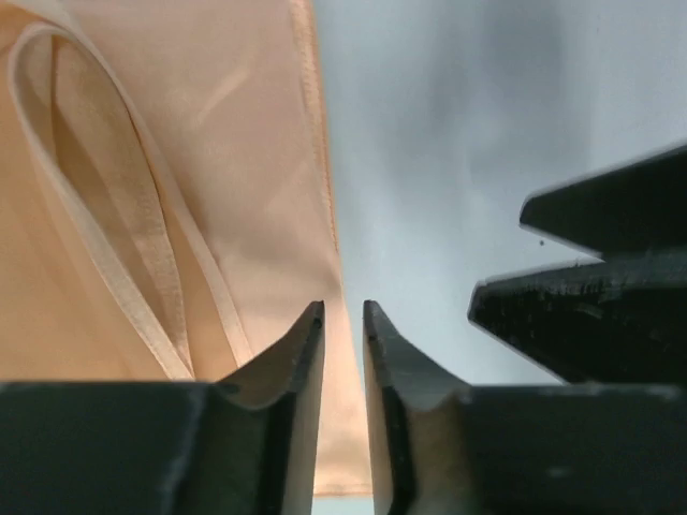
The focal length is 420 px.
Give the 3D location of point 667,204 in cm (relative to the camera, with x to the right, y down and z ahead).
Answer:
(11.4, -2.2, 14.3)

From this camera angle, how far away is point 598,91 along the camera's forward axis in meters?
0.229

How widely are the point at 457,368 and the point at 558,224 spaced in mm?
113

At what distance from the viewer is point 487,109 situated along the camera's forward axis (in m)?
0.209

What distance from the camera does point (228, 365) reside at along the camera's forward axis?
0.198 meters

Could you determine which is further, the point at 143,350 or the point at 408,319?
the point at 408,319

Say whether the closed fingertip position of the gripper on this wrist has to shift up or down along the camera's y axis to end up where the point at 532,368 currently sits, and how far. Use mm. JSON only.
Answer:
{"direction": "down", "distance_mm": 50}

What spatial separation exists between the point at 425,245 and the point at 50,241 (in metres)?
0.167

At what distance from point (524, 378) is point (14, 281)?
27.7cm

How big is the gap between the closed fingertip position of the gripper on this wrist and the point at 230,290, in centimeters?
6.6

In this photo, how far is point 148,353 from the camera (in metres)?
0.181

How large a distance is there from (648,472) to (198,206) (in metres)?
0.174

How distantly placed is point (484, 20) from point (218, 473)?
0.223 metres

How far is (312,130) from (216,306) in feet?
0.299

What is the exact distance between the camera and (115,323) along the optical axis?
174 millimetres

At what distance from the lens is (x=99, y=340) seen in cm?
17.5

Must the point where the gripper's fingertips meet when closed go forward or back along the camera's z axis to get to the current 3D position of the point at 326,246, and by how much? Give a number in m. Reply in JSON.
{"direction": "forward", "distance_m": 0.050}

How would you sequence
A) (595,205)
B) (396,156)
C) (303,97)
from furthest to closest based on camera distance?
1. (396,156)
2. (303,97)
3. (595,205)

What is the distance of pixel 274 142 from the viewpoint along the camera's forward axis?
179 millimetres

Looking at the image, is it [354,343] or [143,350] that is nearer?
[143,350]

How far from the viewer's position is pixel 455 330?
0.776 ft

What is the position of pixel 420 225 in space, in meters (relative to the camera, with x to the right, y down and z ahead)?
(0.038, -0.020, 0.213)

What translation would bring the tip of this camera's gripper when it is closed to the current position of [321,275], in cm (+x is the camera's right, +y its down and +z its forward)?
(-1.0, -1.3, 5.3)

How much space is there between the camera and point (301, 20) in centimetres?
16.9

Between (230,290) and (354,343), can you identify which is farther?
(354,343)

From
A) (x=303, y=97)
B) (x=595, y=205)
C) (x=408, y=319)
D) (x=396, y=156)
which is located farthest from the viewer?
(x=408, y=319)

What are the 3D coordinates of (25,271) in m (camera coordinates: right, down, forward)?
(-0.125, 0.003, 0.160)
